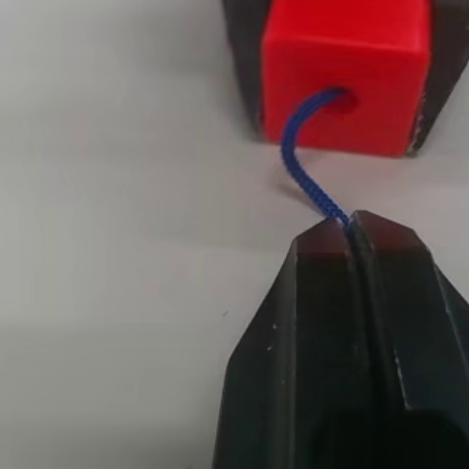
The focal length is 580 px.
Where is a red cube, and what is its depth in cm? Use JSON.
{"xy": [347, 23], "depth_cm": 10.5}
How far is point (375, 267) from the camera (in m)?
0.072
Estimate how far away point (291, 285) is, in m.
0.073
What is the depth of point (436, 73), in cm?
10.6
